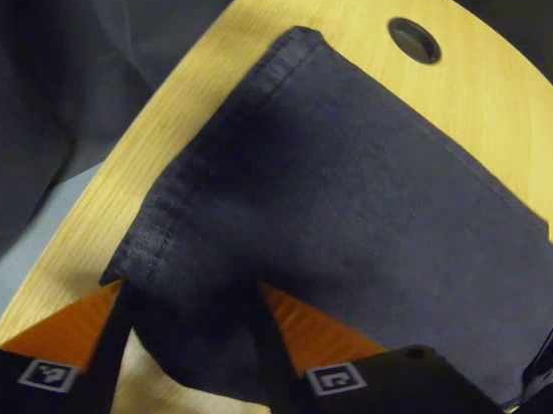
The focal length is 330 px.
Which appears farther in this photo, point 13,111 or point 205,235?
point 13,111

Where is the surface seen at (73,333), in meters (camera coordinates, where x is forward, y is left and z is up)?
(0.073, 0.055, -0.046)

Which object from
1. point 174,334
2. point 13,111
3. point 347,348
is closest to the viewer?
point 347,348

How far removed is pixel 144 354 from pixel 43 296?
66mm

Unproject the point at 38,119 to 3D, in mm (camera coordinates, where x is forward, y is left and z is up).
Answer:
(505, 492, 197)

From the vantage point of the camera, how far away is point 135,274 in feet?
0.474

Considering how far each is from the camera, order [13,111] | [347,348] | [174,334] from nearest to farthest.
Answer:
[347,348]
[174,334]
[13,111]

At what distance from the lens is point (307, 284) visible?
16.3cm

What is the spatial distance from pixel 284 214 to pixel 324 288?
0.164 feet

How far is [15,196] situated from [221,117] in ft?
2.381

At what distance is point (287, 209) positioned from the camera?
6.53 inches

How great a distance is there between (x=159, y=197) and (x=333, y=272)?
101mm

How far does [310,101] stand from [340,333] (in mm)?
142

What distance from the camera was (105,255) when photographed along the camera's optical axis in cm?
14.4

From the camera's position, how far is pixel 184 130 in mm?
159

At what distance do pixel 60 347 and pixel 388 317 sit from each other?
0.167 metres

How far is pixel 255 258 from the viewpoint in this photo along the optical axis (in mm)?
159

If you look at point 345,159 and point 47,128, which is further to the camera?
point 47,128

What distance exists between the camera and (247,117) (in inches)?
6.58

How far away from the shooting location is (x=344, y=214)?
0.173 meters

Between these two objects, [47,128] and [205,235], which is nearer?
[205,235]

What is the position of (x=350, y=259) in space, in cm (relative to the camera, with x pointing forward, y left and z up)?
(17.1, -4.1, -3.3)

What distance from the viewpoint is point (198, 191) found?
0.156 metres
